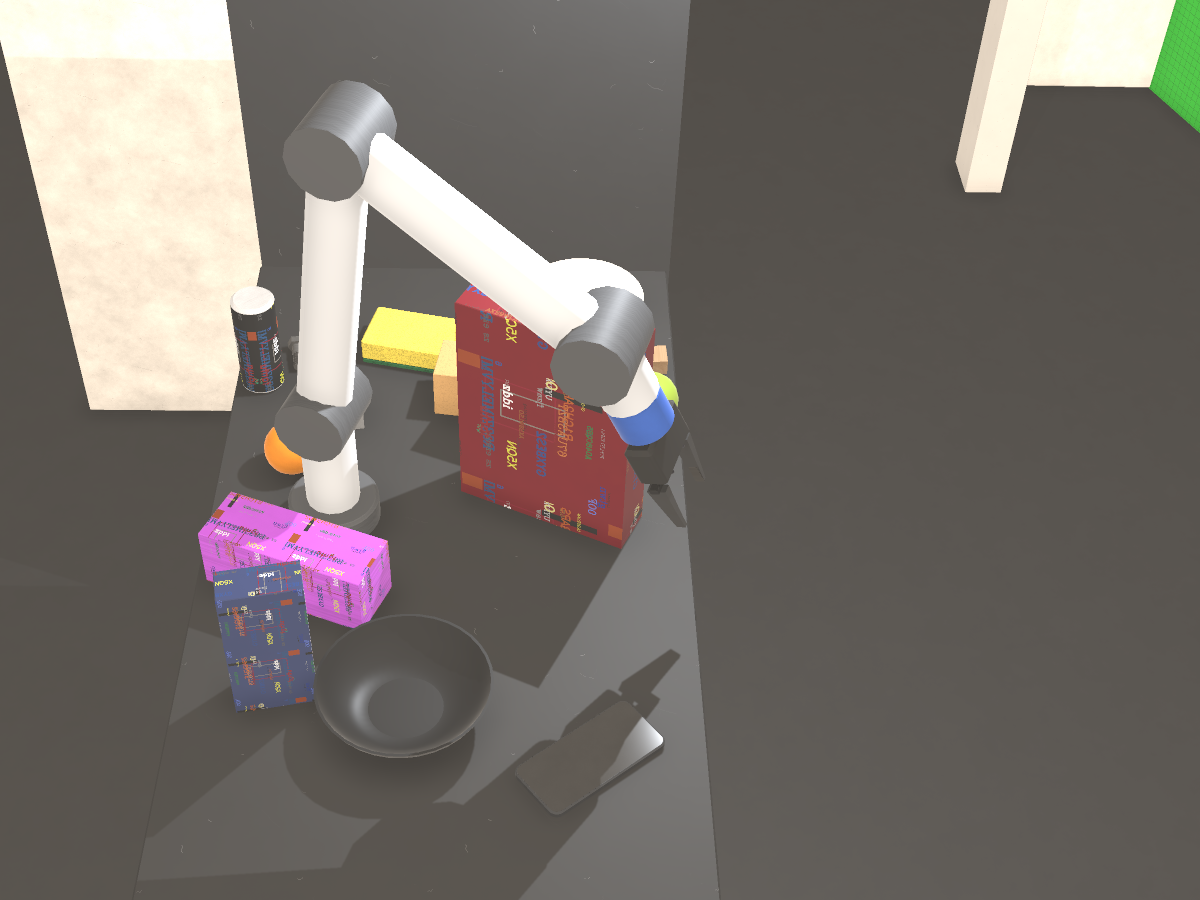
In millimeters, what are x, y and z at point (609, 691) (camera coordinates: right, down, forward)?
(10, 255, 1741)

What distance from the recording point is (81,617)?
116.85 inches

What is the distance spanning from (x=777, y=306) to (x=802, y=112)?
815mm

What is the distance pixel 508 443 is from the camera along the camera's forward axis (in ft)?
6.093

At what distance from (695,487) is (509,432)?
4.750ft

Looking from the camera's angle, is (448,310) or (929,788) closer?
(448,310)

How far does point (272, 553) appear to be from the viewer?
5.786 ft

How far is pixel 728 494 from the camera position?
10.660 feet

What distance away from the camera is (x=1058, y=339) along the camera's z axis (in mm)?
3632

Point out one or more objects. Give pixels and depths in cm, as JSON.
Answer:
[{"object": "sponge", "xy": [406, 339], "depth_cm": 209.1}]

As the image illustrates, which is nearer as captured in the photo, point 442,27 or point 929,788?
point 442,27

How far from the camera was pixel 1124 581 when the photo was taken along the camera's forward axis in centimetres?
311.7

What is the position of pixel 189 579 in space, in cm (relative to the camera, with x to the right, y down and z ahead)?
(-75.8, 23.9, 304.2)

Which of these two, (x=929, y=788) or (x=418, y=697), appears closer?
(x=418, y=697)

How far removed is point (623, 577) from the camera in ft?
6.097

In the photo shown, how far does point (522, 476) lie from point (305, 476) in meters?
0.244

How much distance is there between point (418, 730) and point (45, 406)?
1.961 metres

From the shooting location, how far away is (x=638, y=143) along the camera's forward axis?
7.210 feet
